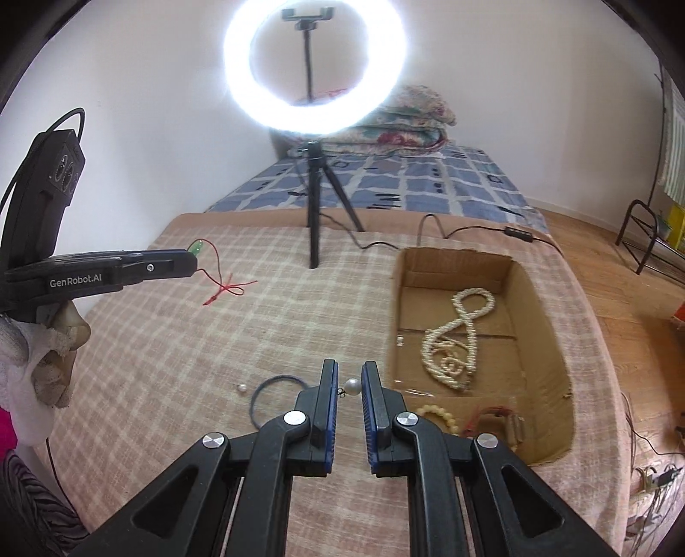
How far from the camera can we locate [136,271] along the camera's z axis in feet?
0.365

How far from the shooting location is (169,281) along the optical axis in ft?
1.406

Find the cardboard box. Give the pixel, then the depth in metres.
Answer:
(552, 343), 0.206 metres

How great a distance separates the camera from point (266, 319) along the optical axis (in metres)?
0.343

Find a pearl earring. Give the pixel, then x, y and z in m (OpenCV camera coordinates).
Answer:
(352,386), at (0.004, 0.047, 0.136)

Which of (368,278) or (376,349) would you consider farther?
(368,278)

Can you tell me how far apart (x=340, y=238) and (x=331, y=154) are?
762mm

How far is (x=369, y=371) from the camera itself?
0.105 meters

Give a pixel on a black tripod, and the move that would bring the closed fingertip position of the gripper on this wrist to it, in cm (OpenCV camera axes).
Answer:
(315,202), offset (-4.8, -18.8, 26.7)

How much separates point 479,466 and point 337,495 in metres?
0.188

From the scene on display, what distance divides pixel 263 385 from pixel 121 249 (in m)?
0.549

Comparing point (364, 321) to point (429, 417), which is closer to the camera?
point (429, 417)

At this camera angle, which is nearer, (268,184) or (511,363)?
(511,363)

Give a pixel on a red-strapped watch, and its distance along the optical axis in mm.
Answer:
(496, 418), 205 mm

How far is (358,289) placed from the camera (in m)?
0.371

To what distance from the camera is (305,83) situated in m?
1.150

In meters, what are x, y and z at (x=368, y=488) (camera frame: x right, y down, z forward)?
(0.021, 0.165, 0.186)

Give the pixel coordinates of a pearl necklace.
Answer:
(454, 339)

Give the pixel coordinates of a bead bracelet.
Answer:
[432,414]

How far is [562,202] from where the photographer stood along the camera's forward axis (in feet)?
3.966

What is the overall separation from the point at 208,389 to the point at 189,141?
73.8cm

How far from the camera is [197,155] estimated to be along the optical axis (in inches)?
25.38

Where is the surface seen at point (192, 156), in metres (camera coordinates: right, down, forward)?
(-0.472, -0.438, 0.626)
